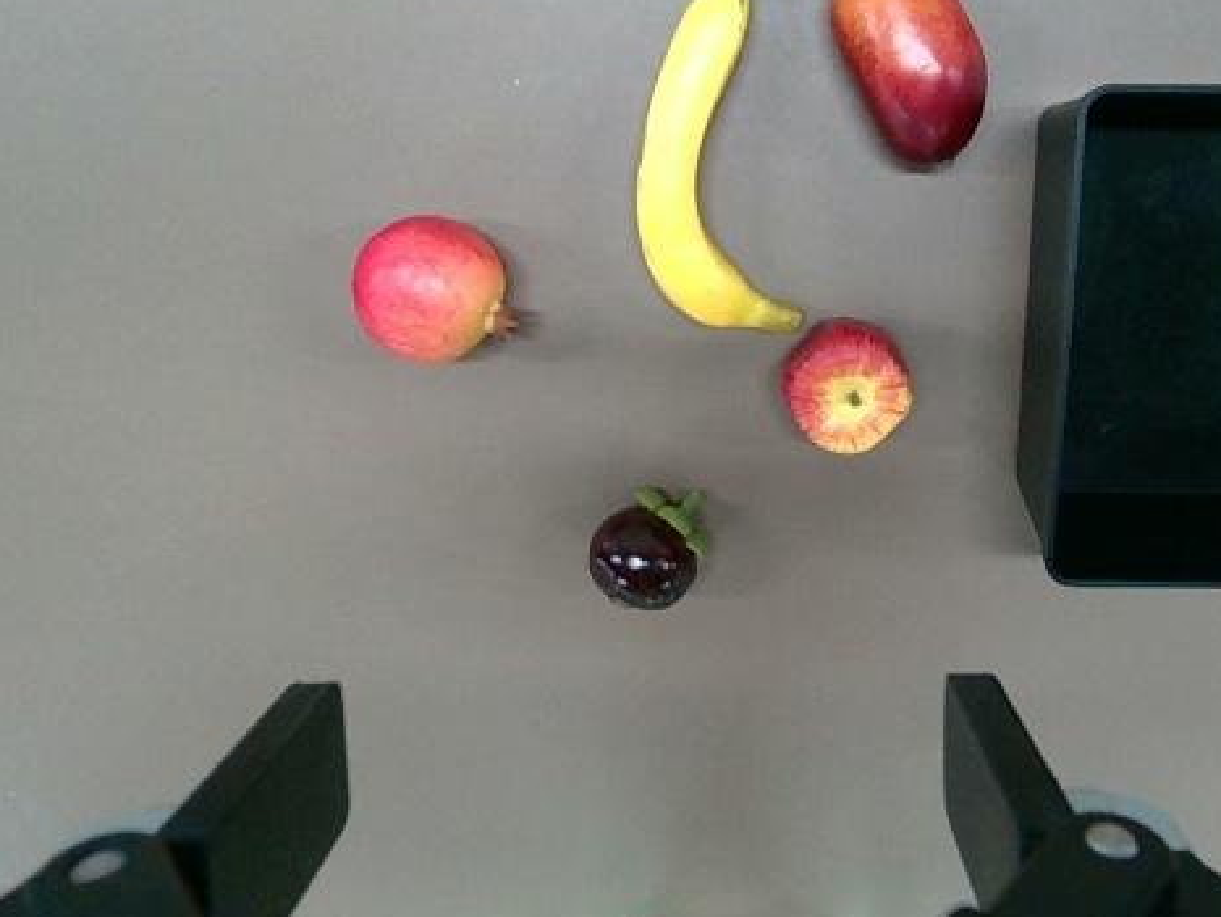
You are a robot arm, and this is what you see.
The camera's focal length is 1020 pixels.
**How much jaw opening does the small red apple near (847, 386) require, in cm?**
6.6 cm

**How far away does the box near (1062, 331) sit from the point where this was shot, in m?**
0.483 m

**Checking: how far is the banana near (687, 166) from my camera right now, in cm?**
52.7 cm

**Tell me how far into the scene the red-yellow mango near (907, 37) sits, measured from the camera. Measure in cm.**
48.8 cm

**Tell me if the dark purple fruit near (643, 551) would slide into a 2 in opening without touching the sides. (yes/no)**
no

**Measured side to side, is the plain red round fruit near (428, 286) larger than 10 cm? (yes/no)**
no

